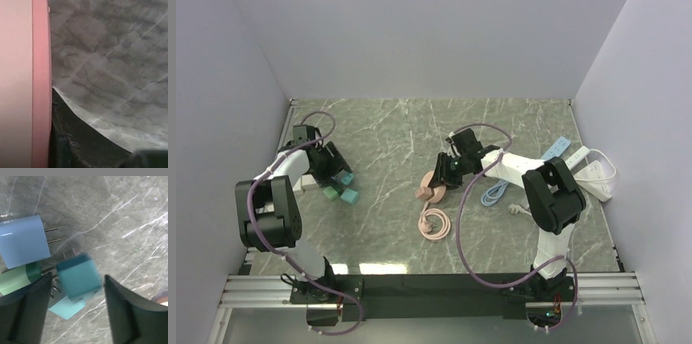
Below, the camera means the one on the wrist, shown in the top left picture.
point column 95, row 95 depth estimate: 7 in
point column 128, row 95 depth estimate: 7 in
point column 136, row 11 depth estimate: 6 in
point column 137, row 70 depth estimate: 6 in
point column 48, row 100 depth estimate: 4 in
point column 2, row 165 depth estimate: 4 in
